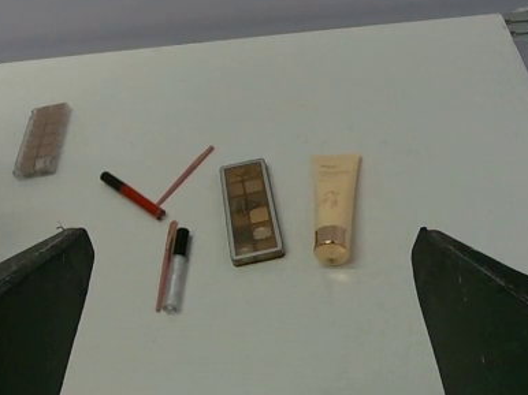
When the beige tube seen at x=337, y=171 is spotted before the black cap seen at x=181, y=241 during a straight side-to-side glance across the photo, toward which side, left or right, is the glance moving? Left.
If the beige tube tows the black cap seen at x=181, y=241 behind it, which way is the pair heading in the image, right or left? Right.
If this photo were turned upside down, which would then appear higher in it: the beige tube or the black cap seen at x=181, y=241? The black cap.
Rotate this image 180 degrees: would the black cap seen at x=181, y=241 then appear higher than the beige tube? Yes.
